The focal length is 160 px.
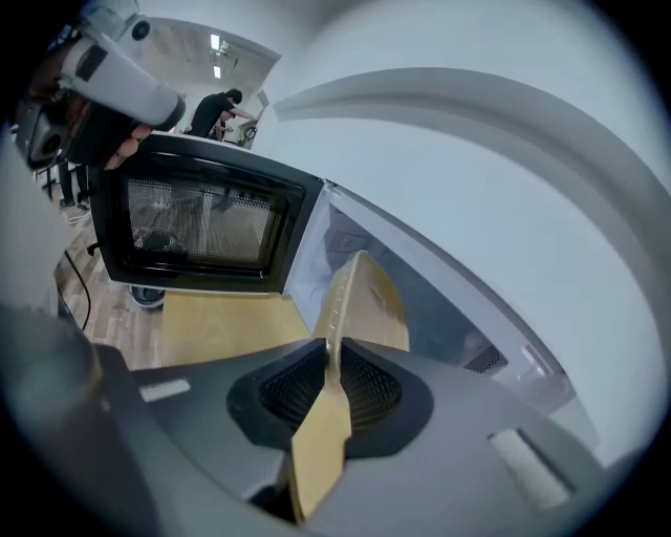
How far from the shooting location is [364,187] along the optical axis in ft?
0.59

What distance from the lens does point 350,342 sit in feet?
0.33

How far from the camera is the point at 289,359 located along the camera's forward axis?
75 mm

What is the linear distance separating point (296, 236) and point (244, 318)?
6.83 inches

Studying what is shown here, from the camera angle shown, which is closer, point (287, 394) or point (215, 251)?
point (287, 394)

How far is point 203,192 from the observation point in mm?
163

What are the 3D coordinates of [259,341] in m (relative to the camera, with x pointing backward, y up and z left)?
(-0.235, -0.128, 0.128)

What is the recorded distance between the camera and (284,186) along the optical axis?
19.9 centimetres

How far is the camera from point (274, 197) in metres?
0.21

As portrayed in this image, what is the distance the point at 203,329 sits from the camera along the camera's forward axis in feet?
0.65

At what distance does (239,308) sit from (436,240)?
1.041 feet

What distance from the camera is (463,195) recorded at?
102 mm

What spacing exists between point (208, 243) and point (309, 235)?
16.8cm

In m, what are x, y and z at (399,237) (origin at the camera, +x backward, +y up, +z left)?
(-0.150, 0.028, -0.064)

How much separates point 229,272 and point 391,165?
29.5 cm

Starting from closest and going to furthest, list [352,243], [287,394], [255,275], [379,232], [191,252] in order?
[287,394]
[379,232]
[191,252]
[255,275]
[352,243]

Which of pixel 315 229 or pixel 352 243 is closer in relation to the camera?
pixel 315 229
